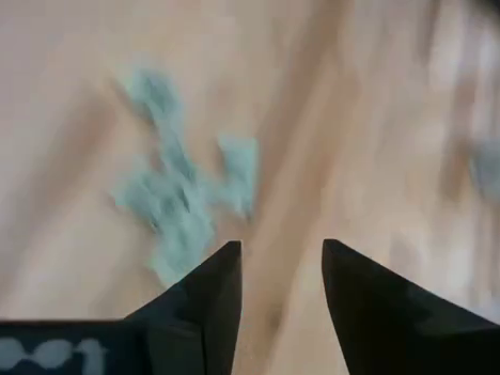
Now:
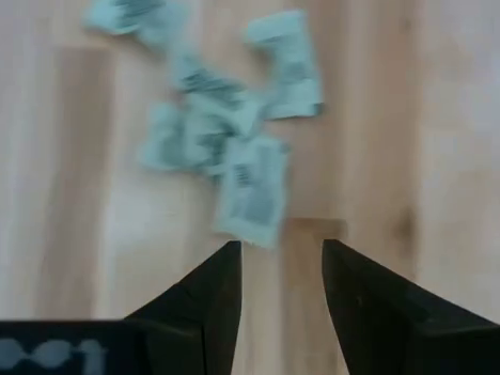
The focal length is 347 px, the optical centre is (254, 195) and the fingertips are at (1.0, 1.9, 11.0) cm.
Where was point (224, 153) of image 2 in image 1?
[174, 215]
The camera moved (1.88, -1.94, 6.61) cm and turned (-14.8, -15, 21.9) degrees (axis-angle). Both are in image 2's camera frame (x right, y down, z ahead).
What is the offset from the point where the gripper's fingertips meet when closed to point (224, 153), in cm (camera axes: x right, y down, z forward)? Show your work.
In image 1: (174, 215)
Lens distortion: small
With the camera's turn undone = (174, 215) rotated by (14.8, 15, -21.9) degrees = (260, 138)
Parallax in x = 260 - 224 = 36 px
Pixels from centre = 260 - 254 = 6 px
Depth = (focal length * move right - pixels from centre * move ahead) / parallax = (347 * 1.88 - 6 * 6.61) / 36 = (652.36 - 39.66) / 36 = 612.7 / 36 = 17.0 cm
Right of the camera = (x - centre x) * depth / focal length = (224 - 254) * 17.0 / 347 = -1.5 cm
Down from the camera = (y - centre y) * depth / focal length = (153 - 195) * 17.0 / 347 = -2.1 cm
Offset = (right, down, depth) - fingertips = (-1.5, -2.1, 17.0) - (1.0, 1.9, 11.0) = (-2.5, -4.0, 6.0) cm
Between the fingers? no
